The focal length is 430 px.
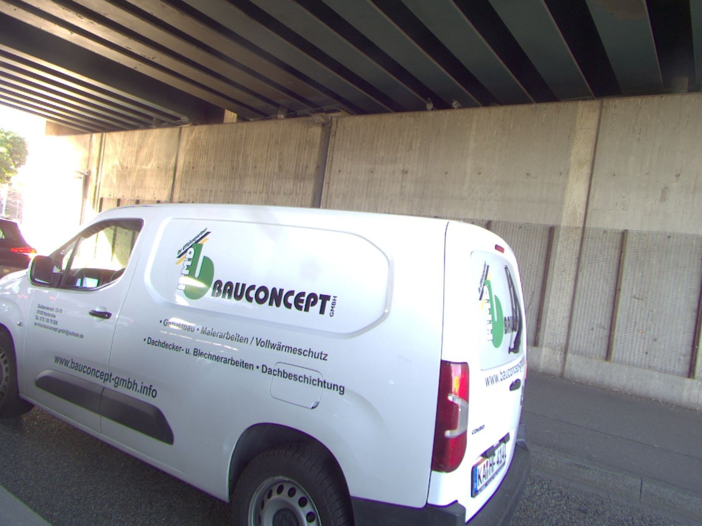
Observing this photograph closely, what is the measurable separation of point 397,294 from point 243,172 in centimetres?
1021

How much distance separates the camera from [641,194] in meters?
6.63

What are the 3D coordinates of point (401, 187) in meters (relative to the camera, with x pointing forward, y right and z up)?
(8.86, 1.03, 1.47)

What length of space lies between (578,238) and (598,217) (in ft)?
1.38

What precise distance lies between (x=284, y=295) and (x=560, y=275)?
20.8 ft

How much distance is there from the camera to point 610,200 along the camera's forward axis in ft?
22.4

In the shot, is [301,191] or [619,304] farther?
[301,191]

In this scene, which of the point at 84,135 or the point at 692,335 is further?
the point at 84,135

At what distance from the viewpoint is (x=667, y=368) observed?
20.6 feet

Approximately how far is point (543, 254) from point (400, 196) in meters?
3.00

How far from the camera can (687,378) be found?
20.1 ft

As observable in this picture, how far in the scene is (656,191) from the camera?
6.53 metres

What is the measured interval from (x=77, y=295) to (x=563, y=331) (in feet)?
22.3

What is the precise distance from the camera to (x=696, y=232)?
6.23 metres

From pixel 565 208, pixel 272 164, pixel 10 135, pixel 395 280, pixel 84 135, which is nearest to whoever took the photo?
pixel 395 280

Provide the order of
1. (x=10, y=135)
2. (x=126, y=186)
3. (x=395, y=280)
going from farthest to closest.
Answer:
1. (x=10, y=135)
2. (x=126, y=186)
3. (x=395, y=280)

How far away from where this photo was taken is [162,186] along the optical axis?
13.2 metres

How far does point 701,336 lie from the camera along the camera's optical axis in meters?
6.05

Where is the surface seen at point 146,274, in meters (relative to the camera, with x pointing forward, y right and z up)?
(2.69, -1.26, -0.07)

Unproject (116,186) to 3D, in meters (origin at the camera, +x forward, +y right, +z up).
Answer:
(14.59, -7.78, 2.45)

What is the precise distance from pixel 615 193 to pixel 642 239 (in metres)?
0.80

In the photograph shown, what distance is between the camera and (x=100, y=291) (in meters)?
2.86

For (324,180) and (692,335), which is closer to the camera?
(692,335)
